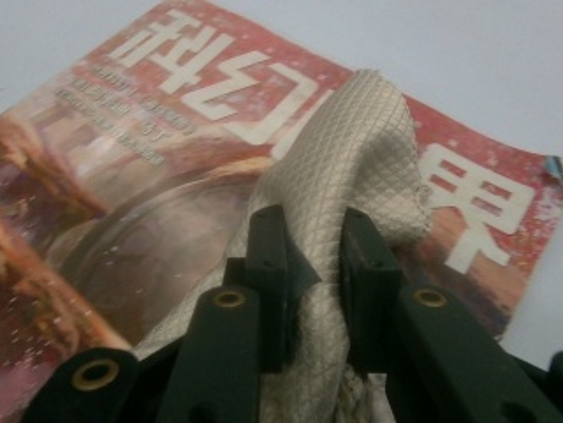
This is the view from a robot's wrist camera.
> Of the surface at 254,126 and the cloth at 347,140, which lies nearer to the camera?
The cloth at 347,140
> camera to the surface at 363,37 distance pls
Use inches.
Approx. 6.9 in
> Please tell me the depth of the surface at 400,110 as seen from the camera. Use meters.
Approx. 0.096 m
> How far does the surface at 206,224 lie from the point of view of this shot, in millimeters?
Approx. 123 mm
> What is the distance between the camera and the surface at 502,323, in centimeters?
Approx. 10.9 cm
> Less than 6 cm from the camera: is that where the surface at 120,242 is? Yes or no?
No
